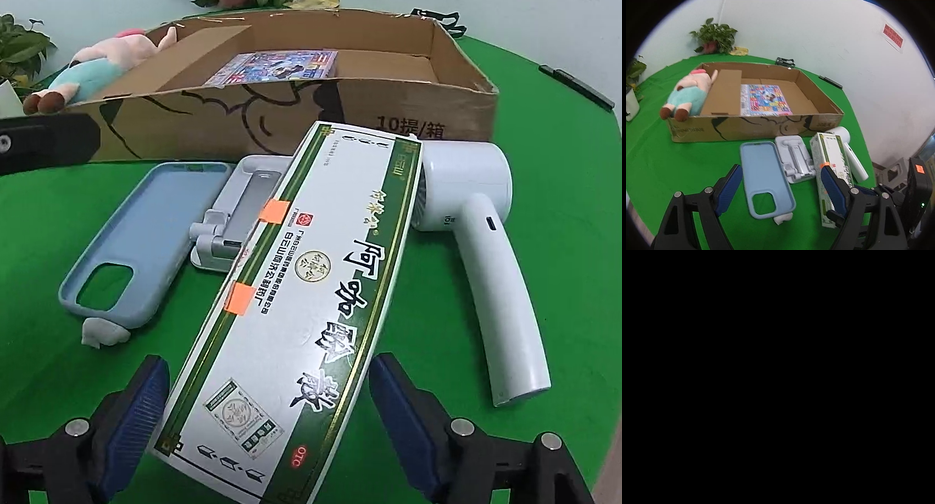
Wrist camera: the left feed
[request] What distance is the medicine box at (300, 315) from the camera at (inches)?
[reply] The range from the camera to the medicine box at (300, 315) is 4.4 inches.
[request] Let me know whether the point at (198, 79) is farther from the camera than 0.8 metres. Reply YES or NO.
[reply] NO
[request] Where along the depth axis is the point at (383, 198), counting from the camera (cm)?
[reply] From the lens, the point at (383, 198) is about 14.0 centimetres away.
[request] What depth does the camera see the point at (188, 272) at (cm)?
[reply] The camera is separated from the point at (188, 272) by 19.2 centimetres.
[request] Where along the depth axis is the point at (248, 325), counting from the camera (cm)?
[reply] The point at (248, 325) has a depth from the camera of 11.1 centimetres.
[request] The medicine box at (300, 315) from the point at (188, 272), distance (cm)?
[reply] As the crow flies, the medicine box at (300, 315) to the point at (188, 272) is 10.6 centimetres.
